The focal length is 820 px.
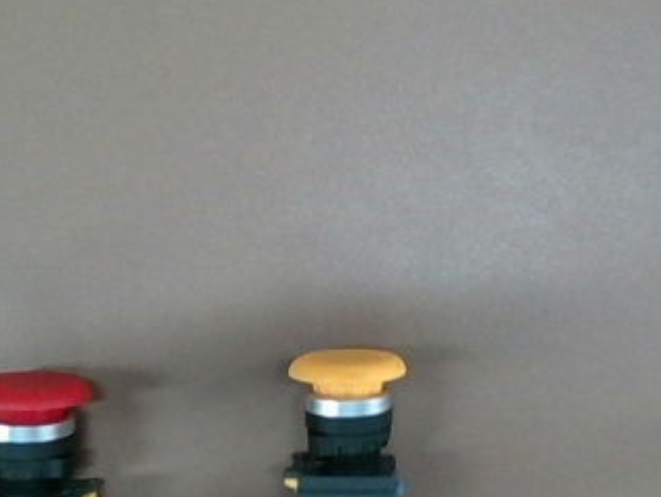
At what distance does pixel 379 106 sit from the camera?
29.7 cm

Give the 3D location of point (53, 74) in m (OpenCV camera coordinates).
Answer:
(-0.095, -0.060, 0.307)

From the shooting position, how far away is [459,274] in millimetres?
293

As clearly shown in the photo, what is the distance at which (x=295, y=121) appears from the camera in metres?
0.30

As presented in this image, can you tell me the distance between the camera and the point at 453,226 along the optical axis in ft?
0.96

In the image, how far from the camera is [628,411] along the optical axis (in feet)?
0.94

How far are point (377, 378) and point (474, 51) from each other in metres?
0.12

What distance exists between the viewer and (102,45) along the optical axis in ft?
1.00

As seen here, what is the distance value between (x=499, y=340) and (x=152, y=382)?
12.7cm

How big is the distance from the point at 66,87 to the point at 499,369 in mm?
183

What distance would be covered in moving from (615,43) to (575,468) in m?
0.15

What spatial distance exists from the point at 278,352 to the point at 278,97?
3.56 inches

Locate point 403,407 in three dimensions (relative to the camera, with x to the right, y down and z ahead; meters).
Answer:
(0.027, 0.058, 0.295)

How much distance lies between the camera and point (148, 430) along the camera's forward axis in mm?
303

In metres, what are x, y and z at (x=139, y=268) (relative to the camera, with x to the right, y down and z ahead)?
(-0.067, 0.008, 0.304)

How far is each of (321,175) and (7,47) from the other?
0.12m

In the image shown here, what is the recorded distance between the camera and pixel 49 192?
0.31 metres

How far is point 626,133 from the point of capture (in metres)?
0.29
